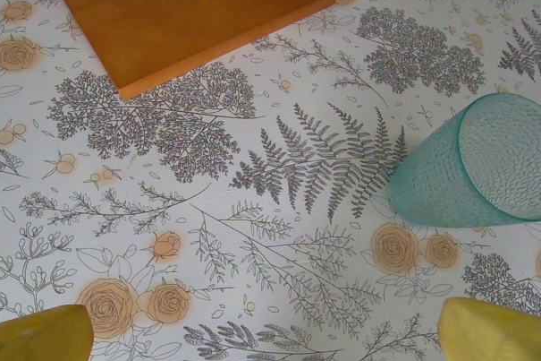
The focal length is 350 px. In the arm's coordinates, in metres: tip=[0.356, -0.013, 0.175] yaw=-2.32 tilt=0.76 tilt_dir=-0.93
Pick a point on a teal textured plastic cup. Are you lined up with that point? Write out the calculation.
Teal textured plastic cup: pixel (494, 188)
Where the gripper would land if lowered straight down: (225, 305)
Error right in the image ~ 0.177 m
Error up in the image ~ 0.074 m
Image right, in the arm's axes = (cos(yaw), sin(yaw)) = (cos(-2.32), sin(-2.32)) = (-0.681, -0.732)
Image up, in the arm's axes = (-sin(yaw), cos(yaw)) = (0.732, -0.681)
Move = error right * image right + error up * image up = 0.177 * (-0.681, -0.732) + 0.074 * (0.732, -0.681) = (-0.066, -0.180) m
Goal = tip + move = (0.356, -0.013) + (-0.066, -0.180) = (0.290, -0.193) m
Distance to move = sqrt((-0.066)**2 + (-0.180)**2) = 0.192 m
Lined up (within 0.02 m)? 0.192 >= 0.02, so no
